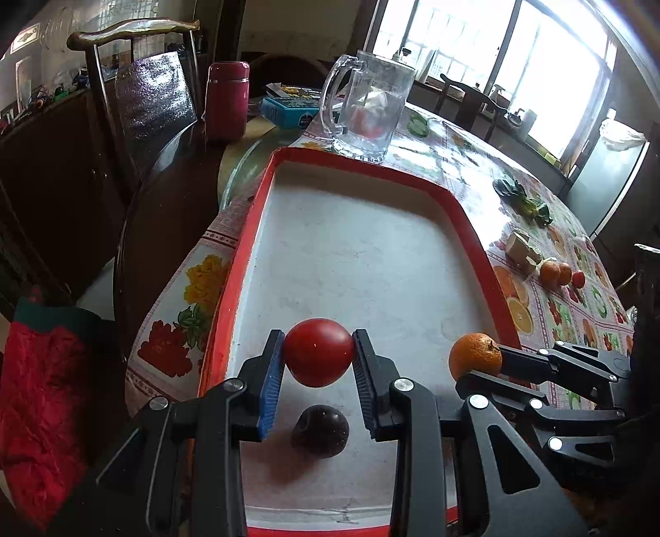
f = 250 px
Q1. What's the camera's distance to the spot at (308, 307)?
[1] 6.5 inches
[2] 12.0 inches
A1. [1] 6.5 inches

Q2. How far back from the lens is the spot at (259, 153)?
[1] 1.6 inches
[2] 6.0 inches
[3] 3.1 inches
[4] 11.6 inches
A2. [4] 11.6 inches

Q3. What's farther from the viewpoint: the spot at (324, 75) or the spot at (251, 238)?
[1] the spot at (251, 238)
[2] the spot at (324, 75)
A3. [2] the spot at (324, 75)

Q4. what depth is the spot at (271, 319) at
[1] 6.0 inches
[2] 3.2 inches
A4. [1] 6.0 inches

